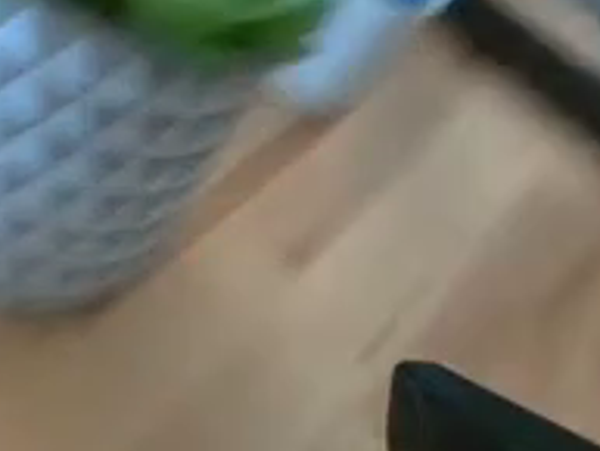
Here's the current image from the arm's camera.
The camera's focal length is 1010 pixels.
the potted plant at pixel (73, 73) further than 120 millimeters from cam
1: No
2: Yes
2
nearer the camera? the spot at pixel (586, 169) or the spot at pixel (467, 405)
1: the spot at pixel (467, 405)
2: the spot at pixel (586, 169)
1
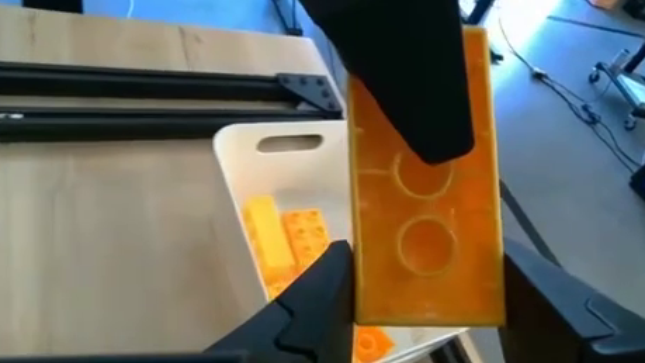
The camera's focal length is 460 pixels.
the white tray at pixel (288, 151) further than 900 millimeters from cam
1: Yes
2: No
2
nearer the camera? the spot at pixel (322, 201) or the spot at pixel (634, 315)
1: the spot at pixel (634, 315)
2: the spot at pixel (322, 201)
1
